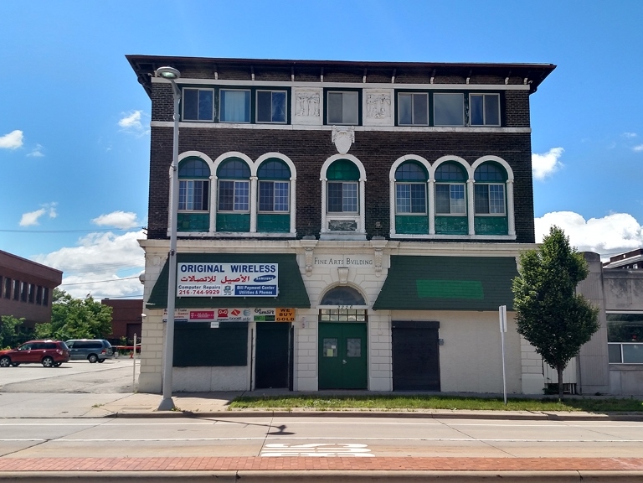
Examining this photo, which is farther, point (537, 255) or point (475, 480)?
point (537, 255)

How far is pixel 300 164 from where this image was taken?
24101 mm

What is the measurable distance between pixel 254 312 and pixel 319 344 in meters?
2.60

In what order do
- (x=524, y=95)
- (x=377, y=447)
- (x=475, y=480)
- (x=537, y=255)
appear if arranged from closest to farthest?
(x=475, y=480), (x=377, y=447), (x=537, y=255), (x=524, y=95)

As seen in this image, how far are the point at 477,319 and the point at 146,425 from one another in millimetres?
12705

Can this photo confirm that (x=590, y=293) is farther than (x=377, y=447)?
Yes

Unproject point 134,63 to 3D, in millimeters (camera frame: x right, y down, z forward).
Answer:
(-6801, -6469, 23734)

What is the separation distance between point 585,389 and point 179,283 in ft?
49.0

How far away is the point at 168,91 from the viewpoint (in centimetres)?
2402

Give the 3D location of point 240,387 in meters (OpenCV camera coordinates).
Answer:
(-2.79, 5.05, 22.53)

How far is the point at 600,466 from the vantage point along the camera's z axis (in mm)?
9067

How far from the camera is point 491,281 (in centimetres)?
2326

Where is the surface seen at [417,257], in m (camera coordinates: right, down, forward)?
(3.49, 0.59, 23.66)

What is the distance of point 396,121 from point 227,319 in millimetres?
9685

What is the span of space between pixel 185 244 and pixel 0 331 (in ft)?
116

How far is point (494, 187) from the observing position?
24645 mm

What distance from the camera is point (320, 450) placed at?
36.2 feet

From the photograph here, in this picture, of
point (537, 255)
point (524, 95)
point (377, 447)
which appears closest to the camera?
point (377, 447)

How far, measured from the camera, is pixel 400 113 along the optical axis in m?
24.7

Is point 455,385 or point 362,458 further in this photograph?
point 455,385

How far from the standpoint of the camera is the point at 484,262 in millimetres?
23666

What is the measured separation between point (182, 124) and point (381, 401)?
12.3 meters

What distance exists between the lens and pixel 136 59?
23608 mm
